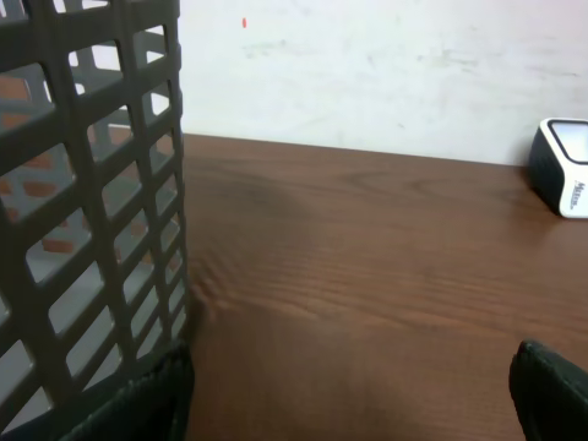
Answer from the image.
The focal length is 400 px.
The grey slotted plastic basket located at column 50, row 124: offset from the fingertips, in the hand frame? Answer: left by 81 millimetres, up by 49 millimetres, forward by 37 millimetres
